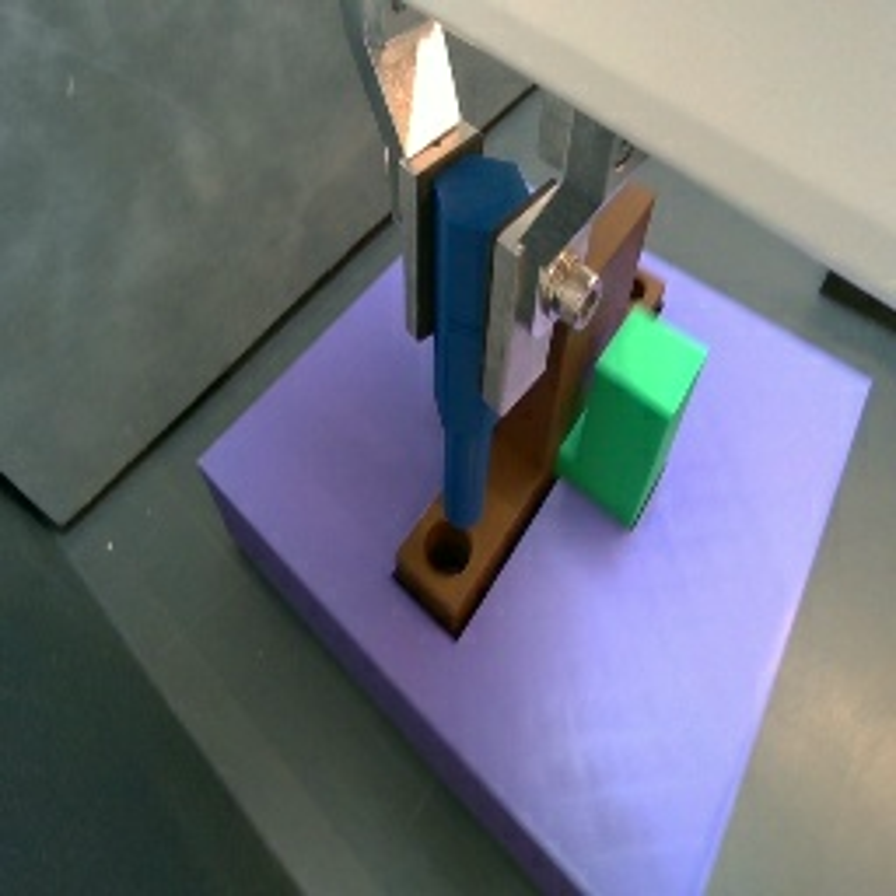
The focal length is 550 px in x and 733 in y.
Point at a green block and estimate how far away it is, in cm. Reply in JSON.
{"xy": [617, 453], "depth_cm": 21.1}
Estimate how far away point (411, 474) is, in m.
0.244
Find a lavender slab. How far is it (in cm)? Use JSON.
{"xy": [603, 712], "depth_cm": 19.5}
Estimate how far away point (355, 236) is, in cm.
39.3
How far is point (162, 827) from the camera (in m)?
0.182
